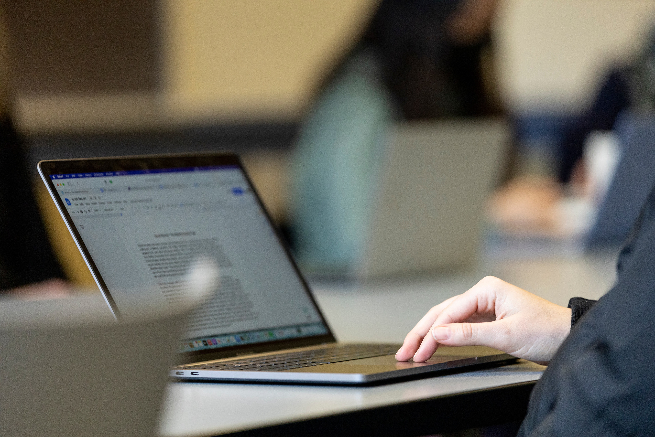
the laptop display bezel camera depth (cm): 110.8
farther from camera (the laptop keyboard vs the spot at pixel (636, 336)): laptop keyboard
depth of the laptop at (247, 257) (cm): 112.1
